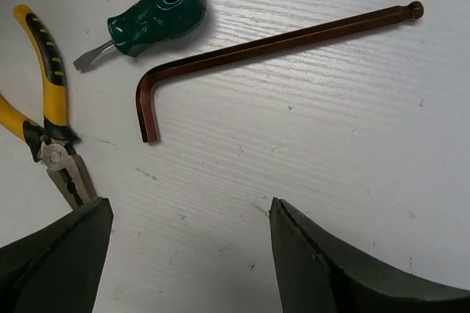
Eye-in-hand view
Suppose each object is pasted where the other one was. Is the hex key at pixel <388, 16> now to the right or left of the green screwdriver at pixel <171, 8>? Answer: left
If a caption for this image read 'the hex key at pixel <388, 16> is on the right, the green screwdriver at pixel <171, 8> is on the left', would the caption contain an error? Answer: no
